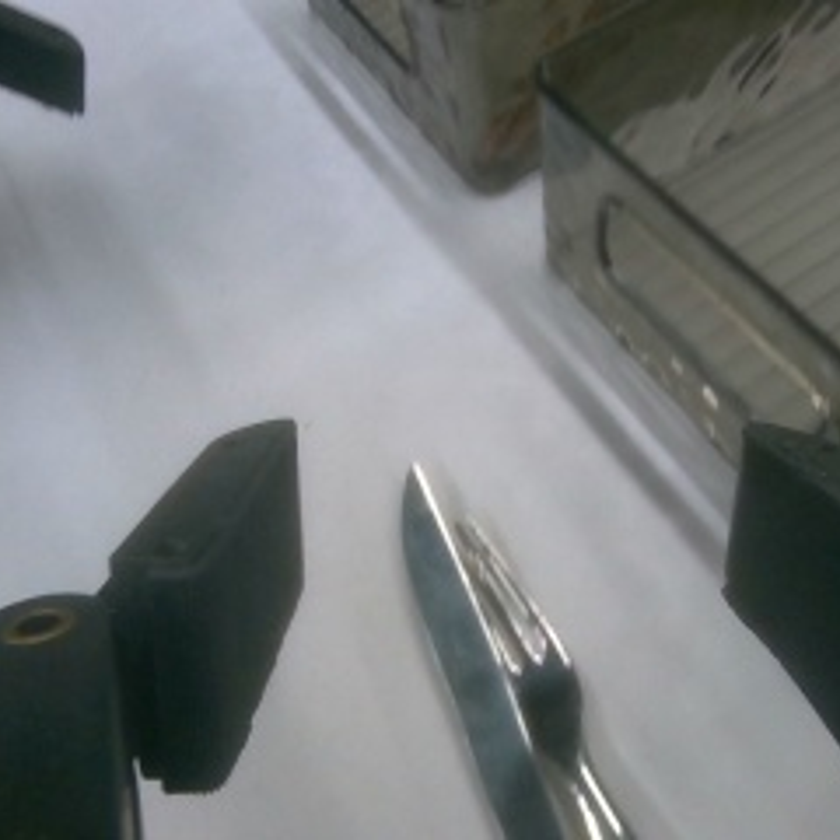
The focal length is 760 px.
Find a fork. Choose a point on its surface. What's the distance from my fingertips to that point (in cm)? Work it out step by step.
Where the fingertips would meet: at (507, 464), depth ≈ 11.2 cm
Fork: at (533, 656), depth ≈ 20.3 cm
Ahead = object depth - fingertip depth = 20.3 - 11.2 = 9.1 cm
Right of the fingertips ≈ 1.4 cm
Down from the fingertips ≈ 5.6 cm
Straight-line distance = √(ahead² + right² + down²) = √(9.1² + 1.4² + 5.6²) = 10.8 cm
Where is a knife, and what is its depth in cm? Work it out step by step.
Location: (523, 803)
Edges: (443, 668), (495, 648)
Size in pixels = √((495 - 443)² + (668 - 648)²) = 56 px
True size ≈ 1.4 cm
Distance from the camera = focal length · true size / size in pixels = 760 · 1.4 / 56 = 19.0 cm
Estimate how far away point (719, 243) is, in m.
0.16
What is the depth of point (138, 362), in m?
0.26
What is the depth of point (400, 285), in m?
0.26
